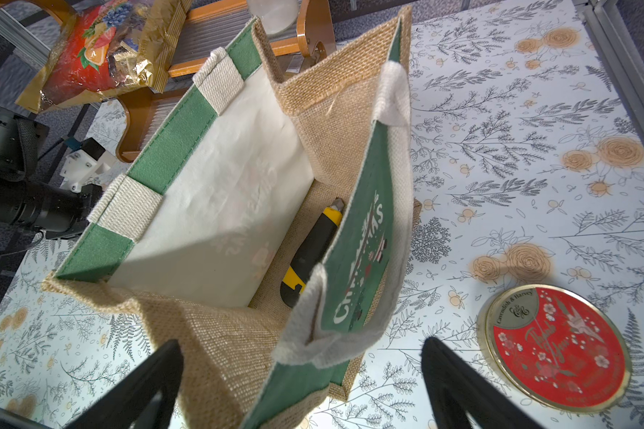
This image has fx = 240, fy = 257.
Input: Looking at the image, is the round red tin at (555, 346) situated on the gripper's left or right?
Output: right
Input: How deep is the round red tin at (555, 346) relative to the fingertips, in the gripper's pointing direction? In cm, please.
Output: 8.8
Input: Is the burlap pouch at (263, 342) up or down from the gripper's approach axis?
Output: down
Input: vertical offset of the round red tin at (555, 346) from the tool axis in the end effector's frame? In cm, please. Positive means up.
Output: -11.3
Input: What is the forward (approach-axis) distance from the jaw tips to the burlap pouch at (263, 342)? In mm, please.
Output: 63
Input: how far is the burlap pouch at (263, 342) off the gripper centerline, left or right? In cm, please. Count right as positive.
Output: -2.8
